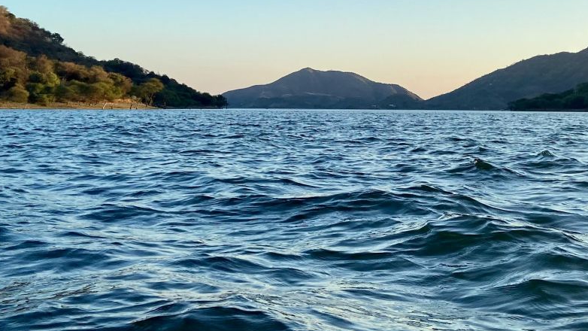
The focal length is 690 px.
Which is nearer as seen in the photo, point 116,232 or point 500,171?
point 116,232

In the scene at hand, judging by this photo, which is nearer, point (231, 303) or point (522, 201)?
point (231, 303)

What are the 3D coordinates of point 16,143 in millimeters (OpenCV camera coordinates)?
(-15931, -1343, 40786)

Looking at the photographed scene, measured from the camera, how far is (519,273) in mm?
9636

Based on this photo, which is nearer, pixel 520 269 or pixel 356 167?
pixel 520 269

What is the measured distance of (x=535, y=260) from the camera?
1022 centimetres

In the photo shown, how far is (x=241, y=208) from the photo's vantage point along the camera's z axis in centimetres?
1639

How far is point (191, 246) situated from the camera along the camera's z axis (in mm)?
11929

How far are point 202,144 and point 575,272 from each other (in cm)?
3431

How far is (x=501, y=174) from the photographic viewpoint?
77.0 feet

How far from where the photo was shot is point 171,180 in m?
22.6

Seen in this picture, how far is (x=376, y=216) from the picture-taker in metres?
14.9

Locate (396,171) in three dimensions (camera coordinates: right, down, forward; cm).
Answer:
(377, 20, 2496)

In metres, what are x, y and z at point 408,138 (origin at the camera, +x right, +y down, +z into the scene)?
(8.54, -1.99, 50.42)

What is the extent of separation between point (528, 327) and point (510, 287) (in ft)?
5.58

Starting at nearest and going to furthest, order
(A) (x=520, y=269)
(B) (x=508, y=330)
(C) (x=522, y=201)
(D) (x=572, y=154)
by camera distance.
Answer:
(B) (x=508, y=330) < (A) (x=520, y=269) < (C) (x=522, y=201) < (D) (x=572, y=154)

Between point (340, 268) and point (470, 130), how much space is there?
59089 millimetres

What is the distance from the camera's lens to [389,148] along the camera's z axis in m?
38.8

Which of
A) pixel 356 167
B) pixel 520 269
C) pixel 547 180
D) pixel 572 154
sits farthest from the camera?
pixel 572 154

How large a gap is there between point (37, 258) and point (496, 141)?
39.8 meters

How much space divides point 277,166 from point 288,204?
35.1 ft

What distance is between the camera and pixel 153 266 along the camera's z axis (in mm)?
10284

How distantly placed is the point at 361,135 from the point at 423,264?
4687cm
